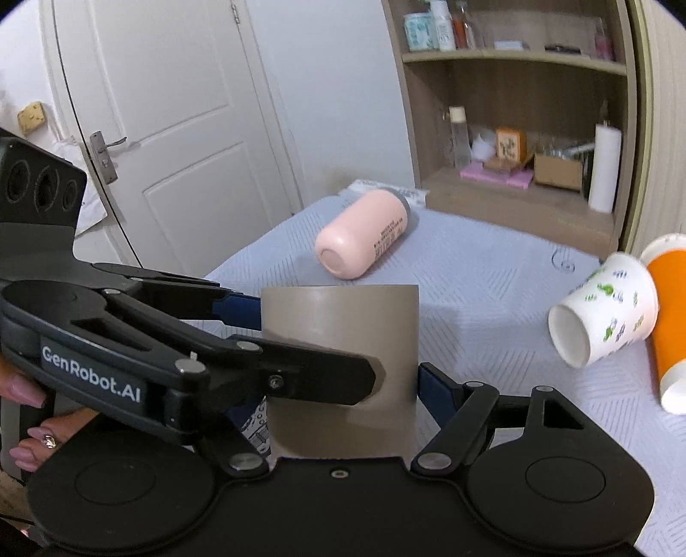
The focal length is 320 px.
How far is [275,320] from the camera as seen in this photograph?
0.392 ft

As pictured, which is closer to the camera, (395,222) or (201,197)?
(395,222)

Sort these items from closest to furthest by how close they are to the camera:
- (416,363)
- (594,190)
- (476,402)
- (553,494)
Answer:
(553,494) < (476,402) < (416,363) < (594,190)

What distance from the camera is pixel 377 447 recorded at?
0.374 ft

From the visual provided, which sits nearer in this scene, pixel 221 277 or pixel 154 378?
pixel 154 378

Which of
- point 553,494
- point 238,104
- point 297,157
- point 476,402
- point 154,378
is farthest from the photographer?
point 297,157

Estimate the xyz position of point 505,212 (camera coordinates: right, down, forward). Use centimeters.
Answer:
(34.7, -17.7, 57.8)

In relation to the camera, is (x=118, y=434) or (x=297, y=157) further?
(x=297, y=157)

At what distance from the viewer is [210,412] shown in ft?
0.231

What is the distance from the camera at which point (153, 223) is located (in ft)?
3.520

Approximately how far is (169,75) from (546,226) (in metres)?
1.321

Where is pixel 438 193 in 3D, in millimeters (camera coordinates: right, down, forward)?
(231, -241, 676)

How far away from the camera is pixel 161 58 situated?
0.815 m

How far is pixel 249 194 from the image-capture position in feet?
4.505

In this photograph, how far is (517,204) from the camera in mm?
561

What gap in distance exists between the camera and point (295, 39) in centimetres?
98.0

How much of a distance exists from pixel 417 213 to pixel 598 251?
39.9 centimetres

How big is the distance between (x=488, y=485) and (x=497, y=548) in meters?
0.015

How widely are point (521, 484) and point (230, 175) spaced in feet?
4.719

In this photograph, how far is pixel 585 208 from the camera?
0.500 m

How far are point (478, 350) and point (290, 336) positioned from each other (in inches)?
6.88

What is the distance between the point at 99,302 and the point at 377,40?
1.155m

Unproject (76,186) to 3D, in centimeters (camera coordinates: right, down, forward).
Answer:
(-14.4, -6.2, 12.4)
